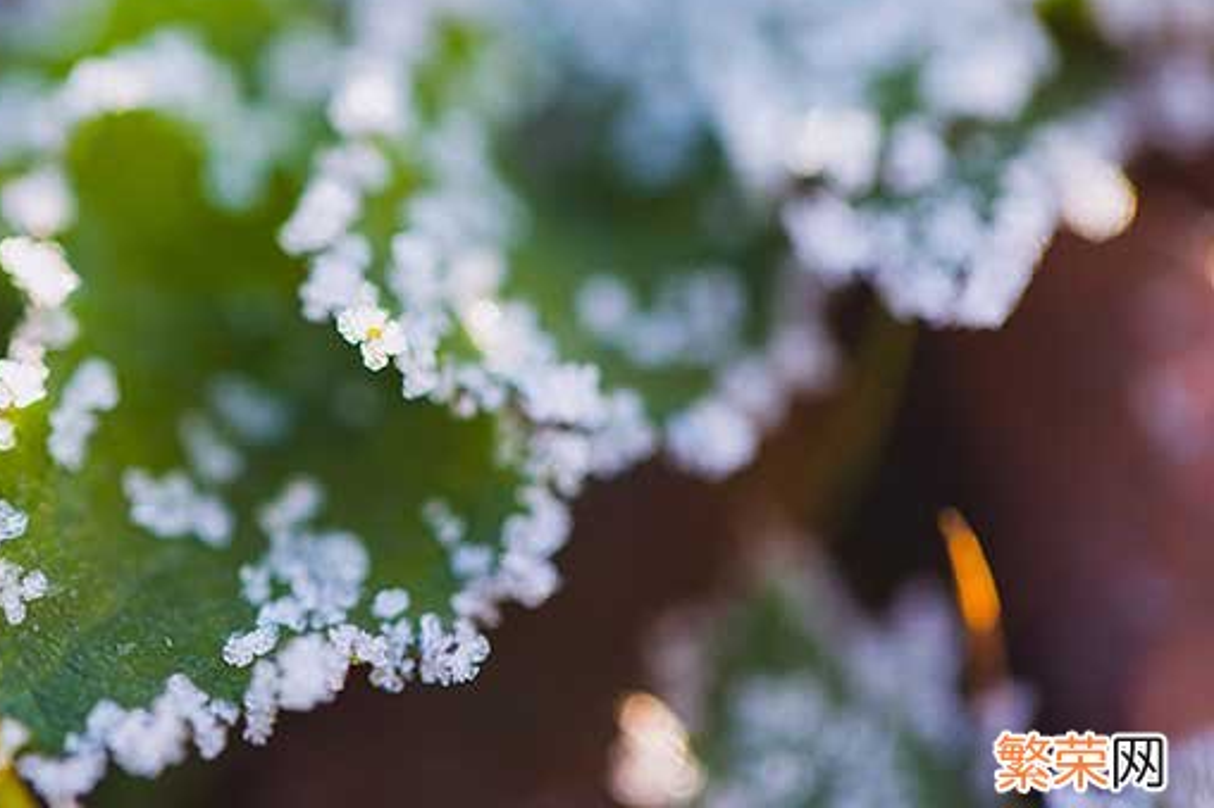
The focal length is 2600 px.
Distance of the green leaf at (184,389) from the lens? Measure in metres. 0.082 m
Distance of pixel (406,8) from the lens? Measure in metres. 0.095 m
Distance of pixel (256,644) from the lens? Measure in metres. 0.069 m
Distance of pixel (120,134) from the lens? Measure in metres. 0.083 m
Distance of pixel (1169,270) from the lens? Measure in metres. 0.093 m
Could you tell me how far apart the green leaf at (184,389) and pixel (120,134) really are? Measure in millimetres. 8 mm
